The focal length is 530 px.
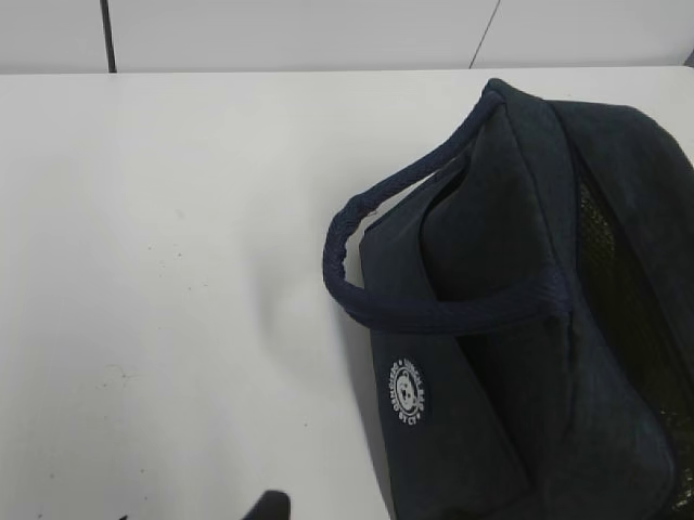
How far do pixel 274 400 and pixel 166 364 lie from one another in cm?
6.9

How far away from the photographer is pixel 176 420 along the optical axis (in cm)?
30.9

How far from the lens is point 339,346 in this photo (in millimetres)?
350

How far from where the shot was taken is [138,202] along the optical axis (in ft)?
1.226

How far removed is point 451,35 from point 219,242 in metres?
0.329

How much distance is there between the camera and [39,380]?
1.005ft

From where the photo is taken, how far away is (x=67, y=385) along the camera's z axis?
0.308m

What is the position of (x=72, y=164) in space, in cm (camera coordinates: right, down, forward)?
(-19.8, -5.8, 38.2)

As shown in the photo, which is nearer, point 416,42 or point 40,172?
point 40,172

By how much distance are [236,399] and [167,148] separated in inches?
7.78

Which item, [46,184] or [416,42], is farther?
[416,42]

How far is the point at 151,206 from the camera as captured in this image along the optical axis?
0.374 m

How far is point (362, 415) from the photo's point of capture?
33.1 centimetres

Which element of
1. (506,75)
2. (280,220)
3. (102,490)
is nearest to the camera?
(102,490)

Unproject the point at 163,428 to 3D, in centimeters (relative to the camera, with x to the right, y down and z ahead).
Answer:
(-10.7, 10.5, 30.6)

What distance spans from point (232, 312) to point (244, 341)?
22 mm

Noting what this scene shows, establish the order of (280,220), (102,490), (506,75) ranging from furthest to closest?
(506,75) → (280,220) → (102,490)

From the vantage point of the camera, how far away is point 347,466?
1.031 feet

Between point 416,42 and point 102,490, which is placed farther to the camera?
point 416,42

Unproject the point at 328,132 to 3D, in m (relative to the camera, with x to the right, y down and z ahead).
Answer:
(-0.019, -0.095, 0.448)

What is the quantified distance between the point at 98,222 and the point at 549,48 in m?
0.497

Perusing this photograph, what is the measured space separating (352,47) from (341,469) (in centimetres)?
38.1

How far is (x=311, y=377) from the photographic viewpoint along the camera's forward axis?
1.105 feet
